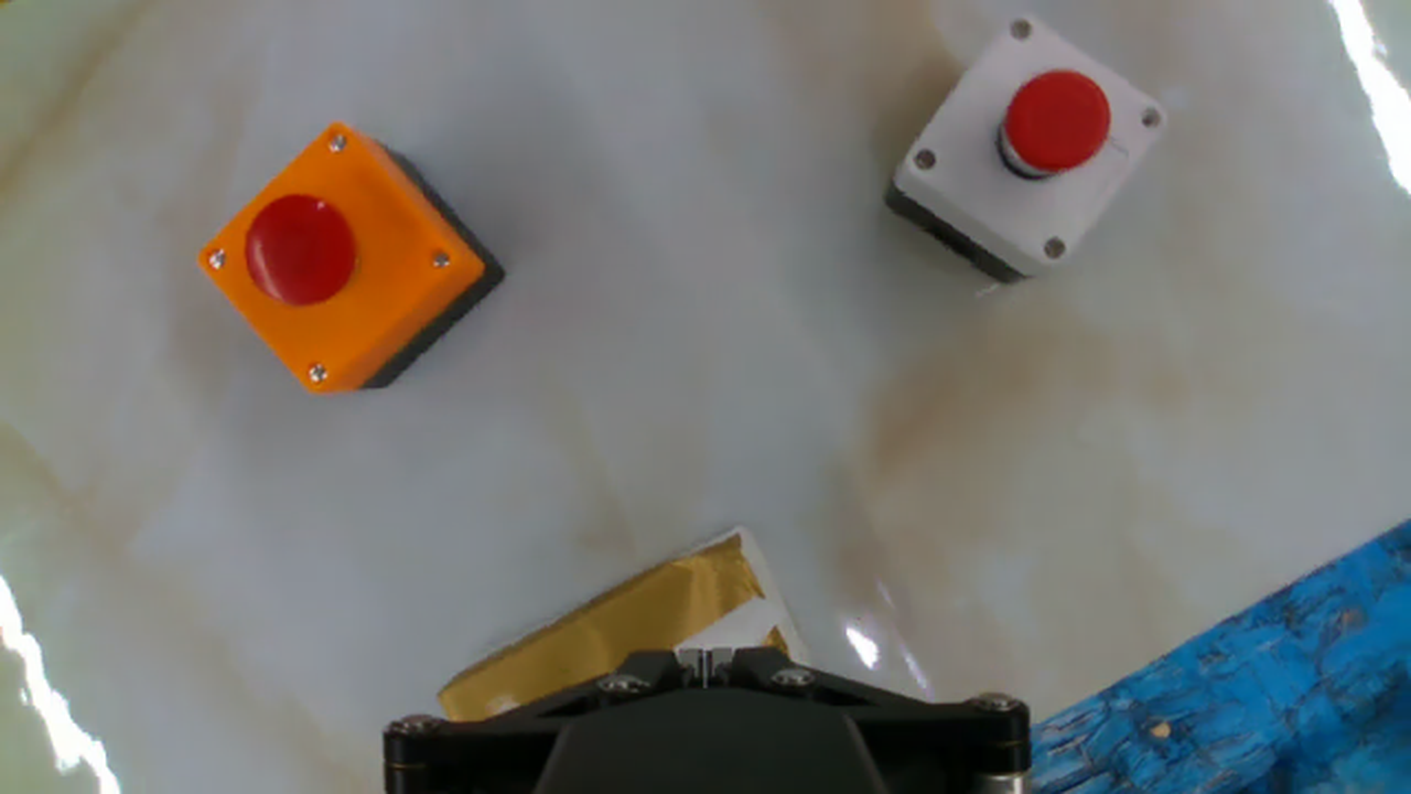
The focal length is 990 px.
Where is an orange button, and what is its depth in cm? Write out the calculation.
Position in the image: (342, 252)
Edges: (299, 195), (299, 305)
Size in pixels = 305 − 195 = 110 px
Real size ≈ 4.0 cm
Depth = focal length × real size ÷ size in pixels = 990 × 4.0 ÷ 110 = 36.0 cm
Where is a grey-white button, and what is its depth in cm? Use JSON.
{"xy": [1030, 151], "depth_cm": 34.2}
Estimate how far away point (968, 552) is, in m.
0.442
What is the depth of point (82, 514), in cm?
46.0
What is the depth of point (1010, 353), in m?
0.439
